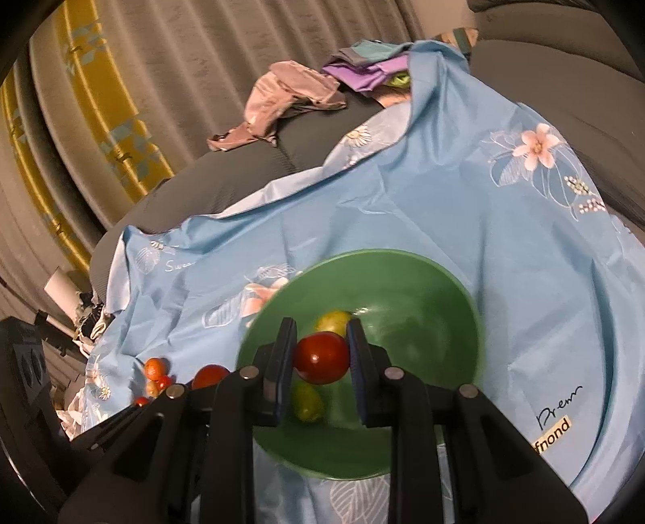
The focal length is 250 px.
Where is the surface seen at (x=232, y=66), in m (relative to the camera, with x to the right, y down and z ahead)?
(-0.361, -0.781, 0.695)

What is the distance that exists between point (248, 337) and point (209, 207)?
43.4 cm

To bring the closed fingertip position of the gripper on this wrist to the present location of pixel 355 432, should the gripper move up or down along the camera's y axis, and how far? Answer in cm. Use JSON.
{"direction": "down", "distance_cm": 11.5}

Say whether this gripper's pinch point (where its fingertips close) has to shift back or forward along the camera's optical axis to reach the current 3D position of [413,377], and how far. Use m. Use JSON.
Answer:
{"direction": "back", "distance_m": 0.056}

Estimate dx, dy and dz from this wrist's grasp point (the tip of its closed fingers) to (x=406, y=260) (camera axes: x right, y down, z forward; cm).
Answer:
(7.5, -3.9, 9.1)

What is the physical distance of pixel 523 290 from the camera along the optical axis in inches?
8.42

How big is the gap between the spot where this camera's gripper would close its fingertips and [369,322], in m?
0.14

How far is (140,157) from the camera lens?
0.75 meters

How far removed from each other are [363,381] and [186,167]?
735mm

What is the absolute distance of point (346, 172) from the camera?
531mm

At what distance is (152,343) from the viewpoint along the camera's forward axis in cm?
34.3

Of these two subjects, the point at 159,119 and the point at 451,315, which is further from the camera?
the point at 159,119

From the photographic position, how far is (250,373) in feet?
0.25

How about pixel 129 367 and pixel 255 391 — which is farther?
pixel 129 367

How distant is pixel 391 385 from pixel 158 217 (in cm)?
65.5

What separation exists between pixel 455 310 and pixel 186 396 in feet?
0.63

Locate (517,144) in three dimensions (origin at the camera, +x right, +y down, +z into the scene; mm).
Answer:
(385, -237, 336)

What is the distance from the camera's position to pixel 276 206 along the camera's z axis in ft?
1.85

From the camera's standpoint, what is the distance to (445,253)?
29.9cm

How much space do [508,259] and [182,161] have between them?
110.3 cm

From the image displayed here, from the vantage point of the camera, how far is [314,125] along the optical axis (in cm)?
52.4

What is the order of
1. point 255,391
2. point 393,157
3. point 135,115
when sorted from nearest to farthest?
point 255,391, point 393,157, point 135,115

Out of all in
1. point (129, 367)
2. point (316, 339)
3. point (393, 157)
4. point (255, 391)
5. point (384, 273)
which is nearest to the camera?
point (255, 391)

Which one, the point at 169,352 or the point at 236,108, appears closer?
the point at 169,352

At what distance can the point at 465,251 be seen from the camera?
287 mm

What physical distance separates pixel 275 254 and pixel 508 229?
0.38m

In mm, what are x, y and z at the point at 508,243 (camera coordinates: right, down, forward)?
(247, -27, 263)
